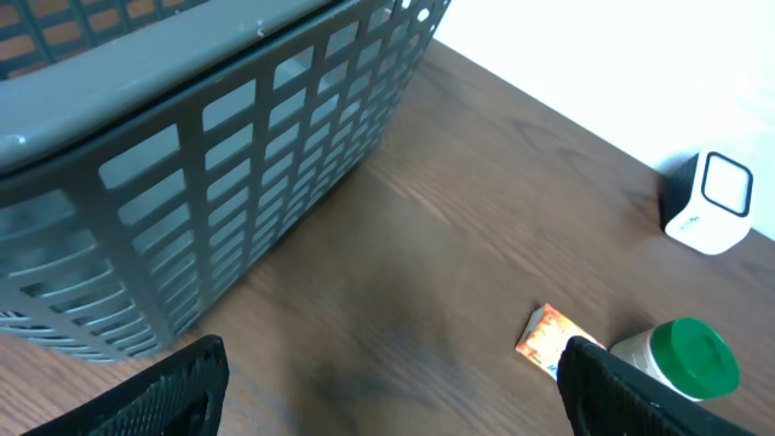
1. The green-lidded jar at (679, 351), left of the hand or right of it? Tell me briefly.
Looks like right.
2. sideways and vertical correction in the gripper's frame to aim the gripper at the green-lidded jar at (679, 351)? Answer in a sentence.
It's 0.244 m right and 0.174 m down.
